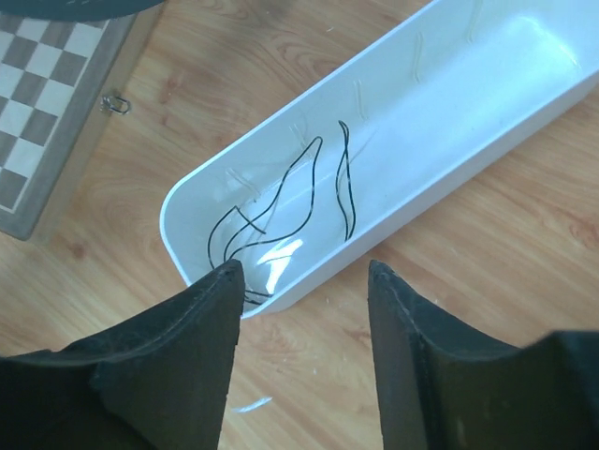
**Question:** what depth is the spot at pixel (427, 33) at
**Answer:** Roughly 27.7cm

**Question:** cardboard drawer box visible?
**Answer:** No

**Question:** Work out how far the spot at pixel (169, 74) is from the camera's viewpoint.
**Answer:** Roughly 38.4cm

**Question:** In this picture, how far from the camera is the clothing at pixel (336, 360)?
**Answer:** I can't find the clothing in this picture.

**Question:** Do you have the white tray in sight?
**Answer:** Yes

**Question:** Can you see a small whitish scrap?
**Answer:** Yes

